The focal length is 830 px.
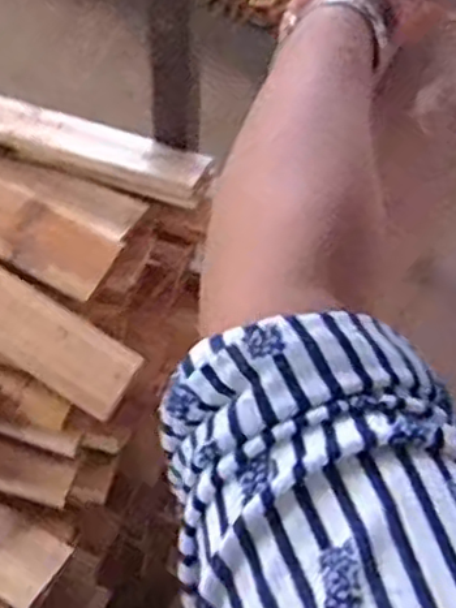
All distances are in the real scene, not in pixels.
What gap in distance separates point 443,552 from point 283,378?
0.07 meters

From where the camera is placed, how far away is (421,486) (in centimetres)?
21.9

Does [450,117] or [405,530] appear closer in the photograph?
[405,530]

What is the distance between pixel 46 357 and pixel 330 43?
0.66 metres

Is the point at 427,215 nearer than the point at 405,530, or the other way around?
the point at 405,530

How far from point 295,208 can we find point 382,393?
3.32 inches

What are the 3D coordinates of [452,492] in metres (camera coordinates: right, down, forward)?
(0.058, 0.049, 0.221)

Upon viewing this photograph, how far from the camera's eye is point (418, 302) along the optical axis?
41.7 cm

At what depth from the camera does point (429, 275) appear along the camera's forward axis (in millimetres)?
424

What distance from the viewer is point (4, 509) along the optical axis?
96.1cm

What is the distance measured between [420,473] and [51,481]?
791 mm

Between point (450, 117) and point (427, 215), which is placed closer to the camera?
point (450, 117)

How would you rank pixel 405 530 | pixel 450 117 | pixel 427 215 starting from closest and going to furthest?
1. pixel 405 530
2. pixel 450 117
3. pixel 427 215

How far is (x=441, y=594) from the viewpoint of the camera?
0.20 meters

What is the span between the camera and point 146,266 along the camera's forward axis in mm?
1025

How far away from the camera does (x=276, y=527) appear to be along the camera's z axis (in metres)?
0.22

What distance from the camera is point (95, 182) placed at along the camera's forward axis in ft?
3.46

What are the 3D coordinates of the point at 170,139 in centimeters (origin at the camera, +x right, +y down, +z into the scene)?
(-7.8, -21.8, 109.2)

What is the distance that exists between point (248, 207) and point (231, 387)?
86mm

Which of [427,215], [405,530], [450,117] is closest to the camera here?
[405,530]

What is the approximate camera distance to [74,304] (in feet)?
3.27

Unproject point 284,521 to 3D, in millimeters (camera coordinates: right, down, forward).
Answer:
(15, 58, 222)
